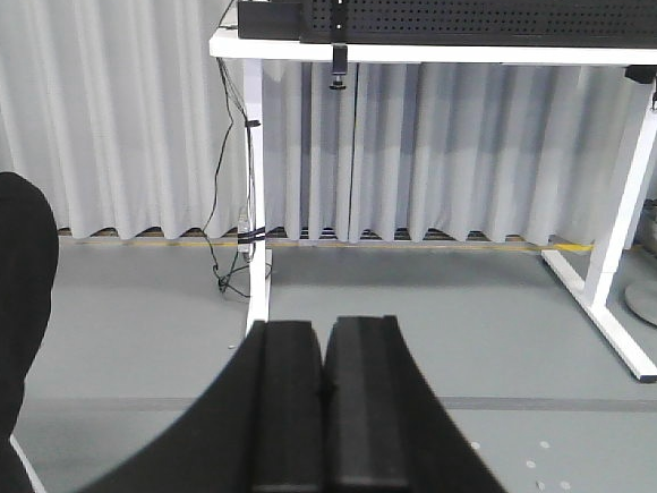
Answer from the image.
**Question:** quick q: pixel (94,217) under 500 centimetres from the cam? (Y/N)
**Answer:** Y

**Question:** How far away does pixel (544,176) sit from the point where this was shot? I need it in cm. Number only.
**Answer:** 199

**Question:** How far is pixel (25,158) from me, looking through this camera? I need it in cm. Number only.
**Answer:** 188

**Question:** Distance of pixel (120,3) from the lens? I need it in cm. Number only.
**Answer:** 170

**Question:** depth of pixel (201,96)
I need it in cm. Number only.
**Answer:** 181

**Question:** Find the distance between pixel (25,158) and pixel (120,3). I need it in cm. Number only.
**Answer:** 62

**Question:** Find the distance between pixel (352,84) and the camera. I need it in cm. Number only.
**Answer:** 177

